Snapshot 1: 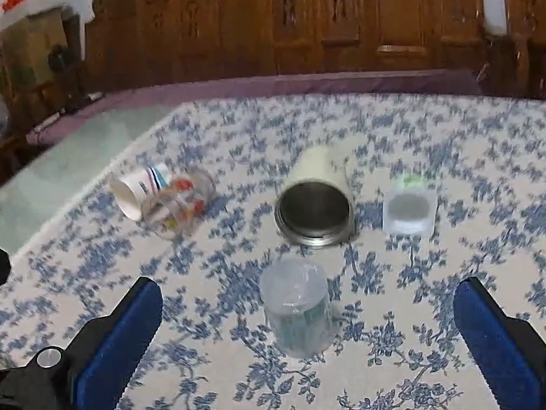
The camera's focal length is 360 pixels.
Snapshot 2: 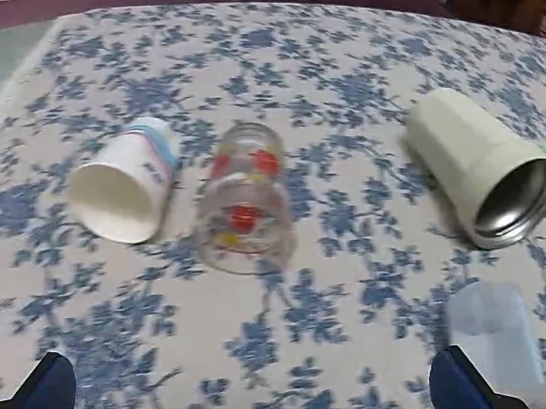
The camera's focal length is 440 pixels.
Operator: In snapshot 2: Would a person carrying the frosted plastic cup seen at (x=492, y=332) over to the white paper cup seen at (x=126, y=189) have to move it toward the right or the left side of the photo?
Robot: left
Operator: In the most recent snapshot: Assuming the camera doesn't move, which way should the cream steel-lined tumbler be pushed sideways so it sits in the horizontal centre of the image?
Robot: left
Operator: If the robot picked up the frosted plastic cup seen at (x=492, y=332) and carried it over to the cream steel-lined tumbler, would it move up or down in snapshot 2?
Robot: up
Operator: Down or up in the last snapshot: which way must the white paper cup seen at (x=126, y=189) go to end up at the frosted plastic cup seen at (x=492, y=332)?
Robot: down
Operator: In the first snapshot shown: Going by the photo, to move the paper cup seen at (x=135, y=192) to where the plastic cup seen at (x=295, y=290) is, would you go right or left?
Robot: right
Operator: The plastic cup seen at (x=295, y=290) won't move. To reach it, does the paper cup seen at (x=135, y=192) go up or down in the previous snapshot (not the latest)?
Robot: down
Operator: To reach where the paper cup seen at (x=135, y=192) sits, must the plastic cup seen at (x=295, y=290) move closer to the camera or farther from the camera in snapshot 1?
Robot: farther
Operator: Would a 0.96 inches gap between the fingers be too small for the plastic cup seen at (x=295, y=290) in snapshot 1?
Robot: yes
